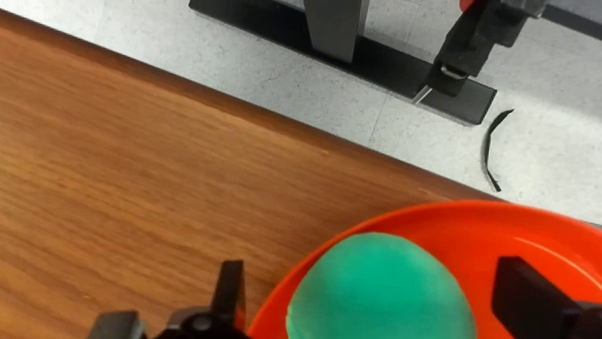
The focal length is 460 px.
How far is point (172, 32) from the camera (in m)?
0.935
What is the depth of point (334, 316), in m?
0.153
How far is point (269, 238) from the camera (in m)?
0.208
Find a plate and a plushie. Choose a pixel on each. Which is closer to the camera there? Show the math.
Plate: pixel (514, 226), depth ≈ 18.7 cm
Plushie: pixel (382, 307), depth ≈ 15.1 cm
Comparison: 15.1 < 18.7
Answer: plushie
